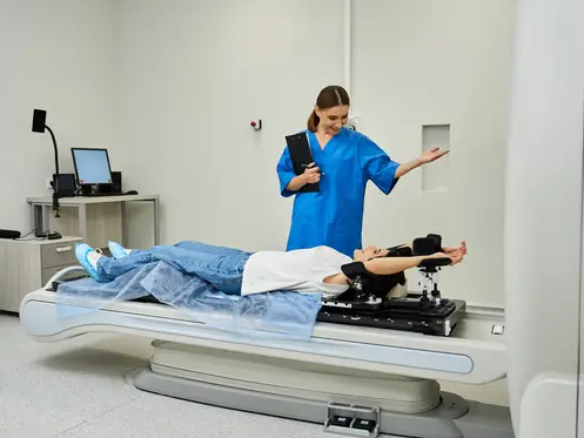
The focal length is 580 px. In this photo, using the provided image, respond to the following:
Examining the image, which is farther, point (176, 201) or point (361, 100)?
point (176, 201)

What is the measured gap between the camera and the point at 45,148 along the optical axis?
14.6 feet

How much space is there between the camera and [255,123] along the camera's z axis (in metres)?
4.46

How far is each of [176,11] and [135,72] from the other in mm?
642

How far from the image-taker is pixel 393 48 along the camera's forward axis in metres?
4.00

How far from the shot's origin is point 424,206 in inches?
157

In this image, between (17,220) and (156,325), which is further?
(17,220)

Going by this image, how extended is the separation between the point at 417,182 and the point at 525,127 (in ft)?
8.87

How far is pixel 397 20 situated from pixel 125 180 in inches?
106

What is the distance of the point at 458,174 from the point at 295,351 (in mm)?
2177

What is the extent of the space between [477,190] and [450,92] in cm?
67

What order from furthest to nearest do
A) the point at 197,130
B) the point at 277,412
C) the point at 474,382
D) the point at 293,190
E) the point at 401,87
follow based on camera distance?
the point at 197,130
the point at 401,87
the point at 293,190
the point at 277,412
the point at 474,382

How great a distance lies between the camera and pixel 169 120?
4883mm

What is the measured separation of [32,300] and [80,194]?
73.2 inches

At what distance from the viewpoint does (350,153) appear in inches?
116

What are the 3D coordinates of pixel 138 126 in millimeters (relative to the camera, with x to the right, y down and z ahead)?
(-1348, -812, 5037)

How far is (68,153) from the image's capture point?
4632 millimetres

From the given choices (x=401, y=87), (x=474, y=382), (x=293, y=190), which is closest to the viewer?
(x=474, y=382)

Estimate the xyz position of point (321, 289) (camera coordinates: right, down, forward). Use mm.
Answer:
(115, 277, 2287)

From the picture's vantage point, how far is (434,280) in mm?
2188

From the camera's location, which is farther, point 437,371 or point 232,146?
point 232,146

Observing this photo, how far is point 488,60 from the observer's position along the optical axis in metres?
3.75

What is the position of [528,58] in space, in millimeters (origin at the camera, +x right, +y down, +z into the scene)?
(519, -354, 1293)
